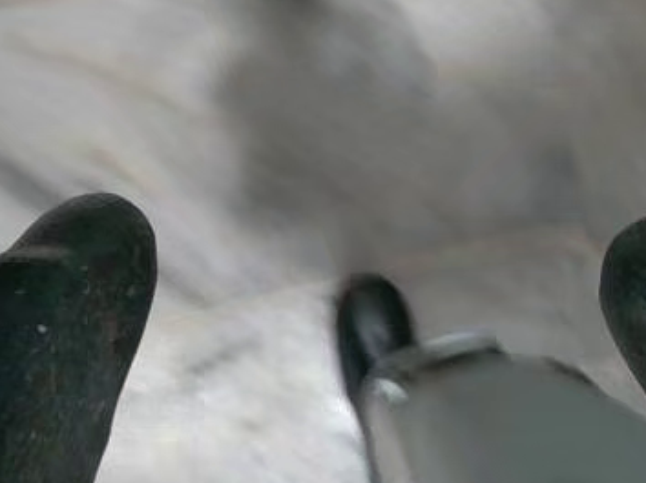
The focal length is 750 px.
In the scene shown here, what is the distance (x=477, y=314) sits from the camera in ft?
2.093

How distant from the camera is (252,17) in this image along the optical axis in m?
0.648

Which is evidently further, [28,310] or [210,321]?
[210,321]

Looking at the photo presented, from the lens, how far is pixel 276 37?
0.648m

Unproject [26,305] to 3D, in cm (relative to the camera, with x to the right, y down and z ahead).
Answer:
(-2.8, 0.6, 7.1)

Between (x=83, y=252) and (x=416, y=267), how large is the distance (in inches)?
22.38

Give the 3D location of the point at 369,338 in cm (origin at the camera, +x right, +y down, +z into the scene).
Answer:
(3.9, 7.8, 62.4)

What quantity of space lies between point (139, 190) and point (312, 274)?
0.168 m

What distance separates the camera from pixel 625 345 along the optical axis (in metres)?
0.097

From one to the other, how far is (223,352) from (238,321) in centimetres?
2.9

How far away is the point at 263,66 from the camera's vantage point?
647mm

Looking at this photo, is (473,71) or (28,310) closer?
(28,310)

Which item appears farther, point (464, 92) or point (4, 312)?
point (464, 92)

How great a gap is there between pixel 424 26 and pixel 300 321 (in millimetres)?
280

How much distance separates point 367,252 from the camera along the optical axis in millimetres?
642

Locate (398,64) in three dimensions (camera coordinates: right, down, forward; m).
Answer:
(0.067, -0.157, 0.645)

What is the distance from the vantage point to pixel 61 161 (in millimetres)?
654

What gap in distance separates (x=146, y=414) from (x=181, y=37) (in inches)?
12.94

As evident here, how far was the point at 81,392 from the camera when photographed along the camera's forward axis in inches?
2.98

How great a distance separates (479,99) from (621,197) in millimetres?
150

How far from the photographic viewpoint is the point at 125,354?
0.092 meters
